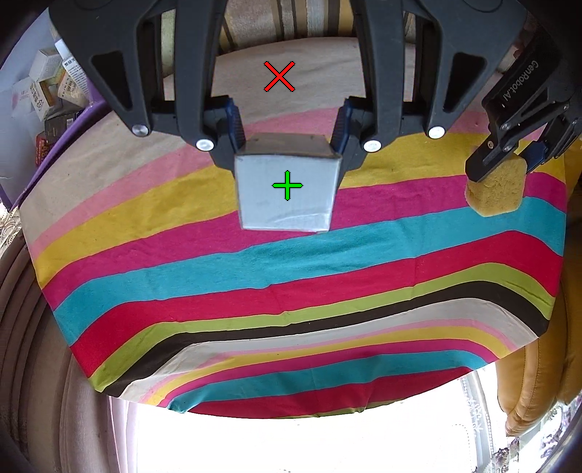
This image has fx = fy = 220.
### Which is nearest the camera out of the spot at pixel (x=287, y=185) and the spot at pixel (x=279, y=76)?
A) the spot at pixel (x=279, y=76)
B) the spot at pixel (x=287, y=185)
B)

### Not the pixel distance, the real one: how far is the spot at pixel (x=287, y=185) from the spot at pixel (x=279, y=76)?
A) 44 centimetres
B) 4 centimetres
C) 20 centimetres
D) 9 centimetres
D)

